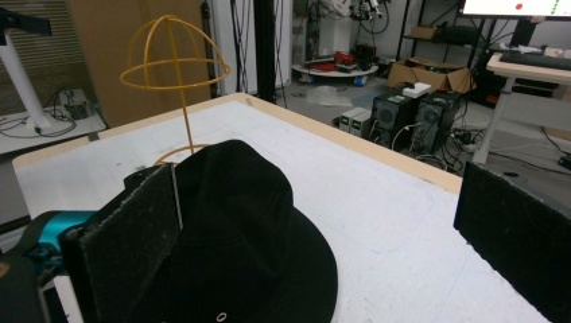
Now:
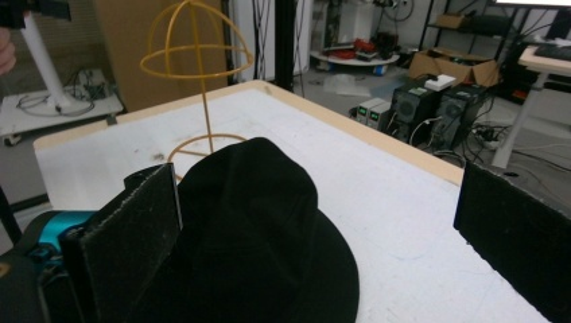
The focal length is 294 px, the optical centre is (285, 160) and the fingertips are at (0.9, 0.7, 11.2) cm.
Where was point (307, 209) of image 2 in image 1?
[282, 205]
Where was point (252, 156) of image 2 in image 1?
[227, 157]
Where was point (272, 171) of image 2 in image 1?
[247, 171]
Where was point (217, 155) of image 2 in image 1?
[194, 157]
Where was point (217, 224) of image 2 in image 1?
[194, 219]
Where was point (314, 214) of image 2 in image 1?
[289, 210]
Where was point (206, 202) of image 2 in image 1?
[185, 202]
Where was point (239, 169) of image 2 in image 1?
[214, 169]
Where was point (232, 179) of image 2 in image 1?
[208, 178]
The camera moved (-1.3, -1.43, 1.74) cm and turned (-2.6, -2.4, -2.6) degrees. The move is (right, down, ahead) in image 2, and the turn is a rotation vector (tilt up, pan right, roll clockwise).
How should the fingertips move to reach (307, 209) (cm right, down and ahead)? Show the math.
In image 1: (282, 205)
Lens distortion: small
Without the rotation = (282, 205) rotated by (2.6, 2.4, 2.6) degrees = (293, 192)
Disparity in y = 192 - 209 = -17 px
Pixels from centre = 192 - 160 = 32 px
Depth = (focal length × move down - pixels from centre × move ahead) / disparity = (294 × (-1.43) - 32 × 1.74) / (-17) = (-420.42 - 55.68) / (-17) = -476.1 / (-17) = 28.0 cm
Right of the camera = (x - centre x) × depth / focal length = (307 - 285) × 28.0 / 294 = 2.1 cm
Down from the camera = (y - centre y) × depth / focal length = (209 - 160) × 28.0 / 294 = 4.7 cm
Offset = (right, down, depth) - fingertips = (2.1, 4.7, 28.0) - (0.9, 0.7, 11.2) = (1.2, 4.0, 16.8) cm
Would the fingertips close on that exact spot? no
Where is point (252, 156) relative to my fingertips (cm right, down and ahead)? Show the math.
In image 1: (227, 157)
Lens distortion: small
Without the rotation = (227, 157) rotated by (2.6, 2.4, 2.6) degrees = (240, 141)
Disparity in y = 141 - 156 = -15 px
Pixels from centre = 141 - 160 = -19 px
Depth = (focal length × move down - pixels from centre × move ahead) / disparity = (294 × (-1.43) - (-19) × 1.74) / (-15) = (-420.42 - (-33.06)) / (-15) = -387.36 / (-15) = 25.8 cm
Right of the camera = (x - centre x) × depth / focal length = (252 - 285) × 25.8 / 294 = -2.9 cm
Down from the camera = (y - centre y) × depth / focal length = (156 - 160) × 25.8 / 294 = -0.4 cm
Offset = (right, down, depth) - fingertips = (-2.9, -0.4, 25.8) - (0.9, 0.7, 11.2) = (-3.8, -1.1, 14.6) cm
Would the fingertips close on that exact spot? no
